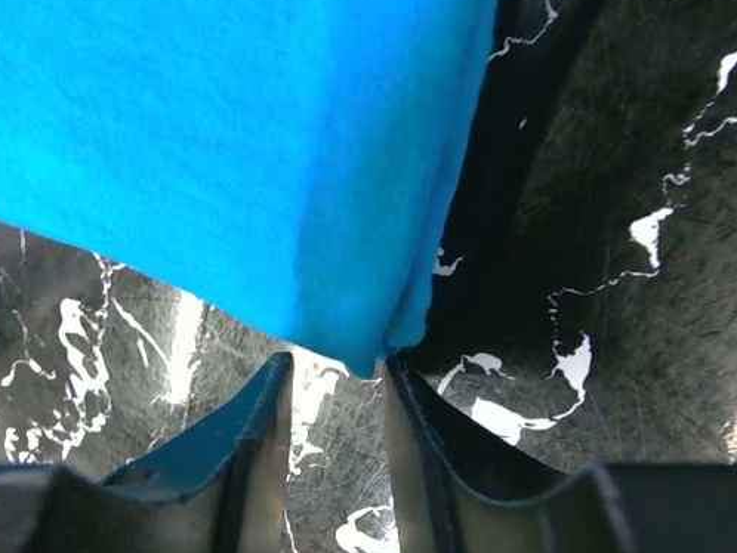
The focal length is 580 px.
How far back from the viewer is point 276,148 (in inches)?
4.46

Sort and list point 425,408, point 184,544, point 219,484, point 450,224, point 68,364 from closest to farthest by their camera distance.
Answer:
point 184,544 → point 219,484 → point 425,408 → point 450,224 → point 68,364

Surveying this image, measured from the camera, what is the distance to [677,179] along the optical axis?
4.12 inches

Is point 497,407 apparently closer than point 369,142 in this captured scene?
No

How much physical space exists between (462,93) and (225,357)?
0.114m

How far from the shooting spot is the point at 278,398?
0.372ft

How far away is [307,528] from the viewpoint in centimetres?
20.2

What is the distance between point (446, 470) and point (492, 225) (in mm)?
61

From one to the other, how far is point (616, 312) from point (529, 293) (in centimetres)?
1.8

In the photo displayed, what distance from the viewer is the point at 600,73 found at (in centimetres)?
10.3

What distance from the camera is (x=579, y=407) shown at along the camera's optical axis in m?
0.133

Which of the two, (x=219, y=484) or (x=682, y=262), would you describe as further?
(x=682, y=262)

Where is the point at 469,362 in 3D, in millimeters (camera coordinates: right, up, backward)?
(24, -21, -141)

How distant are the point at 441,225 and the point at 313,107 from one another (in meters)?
0.034

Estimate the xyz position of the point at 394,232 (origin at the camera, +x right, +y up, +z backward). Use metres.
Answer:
(0.005, 0.008, -0.114)

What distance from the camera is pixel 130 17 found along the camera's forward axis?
0.371ft

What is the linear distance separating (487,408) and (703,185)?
0.070 meters

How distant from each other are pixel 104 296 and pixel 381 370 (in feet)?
0.348

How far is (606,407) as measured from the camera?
0.130 m

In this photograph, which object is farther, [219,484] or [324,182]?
[324,182]

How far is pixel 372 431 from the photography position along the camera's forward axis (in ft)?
0.544

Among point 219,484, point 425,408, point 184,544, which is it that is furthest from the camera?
point 425,408

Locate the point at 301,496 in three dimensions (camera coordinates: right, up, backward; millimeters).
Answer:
(-23, -75, -195)
